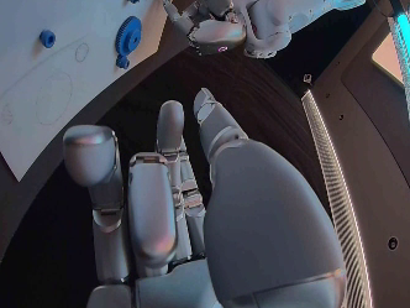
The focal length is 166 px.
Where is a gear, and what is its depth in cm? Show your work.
Position in the image: (130, 35)
Endpoints: (119, 55), (137, 18)
Apparent size = sqrt((137 - 119)**2 + (55 - 18)**2) = 41 px
Physical size ~ 6.1 cm
Distance from the camera = focal length * physical size / apparent size = 166 * 6.1 / 41 = 24.7 cm
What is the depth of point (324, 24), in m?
2.23
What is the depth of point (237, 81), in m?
1.58
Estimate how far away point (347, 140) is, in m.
1.69
